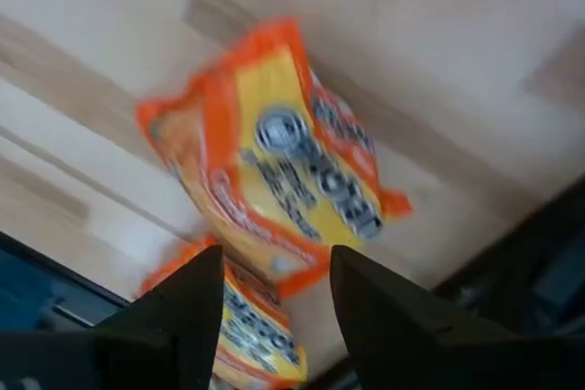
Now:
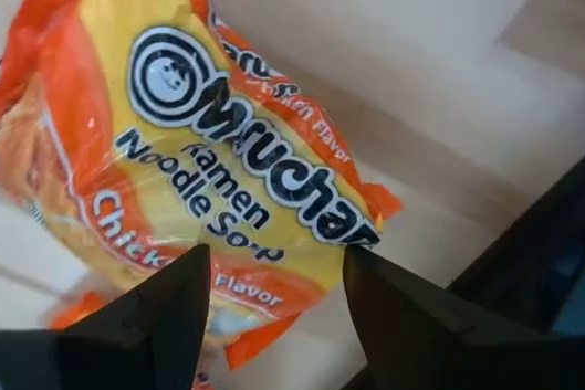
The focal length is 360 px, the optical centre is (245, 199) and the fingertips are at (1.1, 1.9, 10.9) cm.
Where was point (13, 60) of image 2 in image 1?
[189, 92]
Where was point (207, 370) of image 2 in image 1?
[274, 296]
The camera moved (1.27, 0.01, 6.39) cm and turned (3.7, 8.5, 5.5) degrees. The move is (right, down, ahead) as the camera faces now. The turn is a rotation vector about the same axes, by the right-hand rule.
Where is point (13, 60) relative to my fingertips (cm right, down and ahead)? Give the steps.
In image 1: (189, 92)
Lens distortion: small
Without the rotation = (189, 92) rotated by (-3.7, -8.5, -5.5) degrees = (125, 122)
Disparity in x = 125 - 13 = 112 px
Pixels from centre = 125 - 245 = -120 px
Depth = (focal length * move right - pixels from centre * move ahead) / disparity = (360 * 1.27 - (-120) * 6.39) / 112 = (457.2 - (-766.8)) / 112 = 1224 / 112 = 10.9 cm
Right of the camera = (x - centre x) * depth / focal length = (13 - 245) * 10.9 / 360 = -7.0 cm
Down from the camera = (y - centre y) * depth / focal length = (60 - 199) * 10.9 / 360 = -4.2 cm
Offset = (right, down, depth) - fingertips = (-7.0, -4.2, 10.9) - (1.1, 1.9, 10.9) = (-8.1, -6.1, 0.0) cm
Would closing now pinch that exact spot? no
